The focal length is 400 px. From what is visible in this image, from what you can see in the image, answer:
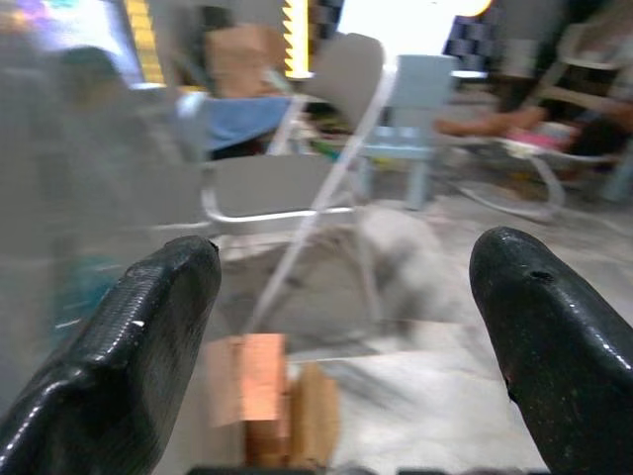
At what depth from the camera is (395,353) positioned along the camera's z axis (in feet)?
3.430

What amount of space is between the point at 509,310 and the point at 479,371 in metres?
1.046

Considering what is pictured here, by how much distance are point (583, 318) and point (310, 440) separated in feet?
2.701

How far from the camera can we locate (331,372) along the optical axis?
99.2 centimetres

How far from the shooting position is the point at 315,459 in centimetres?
77.1

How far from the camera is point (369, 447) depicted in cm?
84.4

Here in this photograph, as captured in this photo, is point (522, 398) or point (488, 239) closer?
point (522, 398)

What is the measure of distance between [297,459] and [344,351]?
12.49 inches

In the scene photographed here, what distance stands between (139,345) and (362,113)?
32.56 inches

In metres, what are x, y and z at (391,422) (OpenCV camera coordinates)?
(0.156, 0.407, 0.888)

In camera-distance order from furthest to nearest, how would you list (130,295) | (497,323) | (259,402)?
(259,402), (497,323), (130,295)

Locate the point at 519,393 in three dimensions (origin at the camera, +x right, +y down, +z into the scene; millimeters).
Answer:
(40, 31, 80)

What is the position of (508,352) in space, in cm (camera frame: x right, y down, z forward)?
(3.9, 2.4, 8.2)

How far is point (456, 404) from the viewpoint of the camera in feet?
3.045

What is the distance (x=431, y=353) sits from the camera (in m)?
1.050

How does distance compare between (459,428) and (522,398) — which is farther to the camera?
(459,428)

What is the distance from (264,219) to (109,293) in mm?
798

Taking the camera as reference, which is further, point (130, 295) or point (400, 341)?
point (400, 341)

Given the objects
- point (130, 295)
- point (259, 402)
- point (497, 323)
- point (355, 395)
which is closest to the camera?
point (130, 295)

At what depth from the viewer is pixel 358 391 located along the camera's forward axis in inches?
37.43

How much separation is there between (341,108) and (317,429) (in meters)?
0.697

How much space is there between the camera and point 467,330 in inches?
44.56

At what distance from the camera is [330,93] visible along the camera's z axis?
975mm
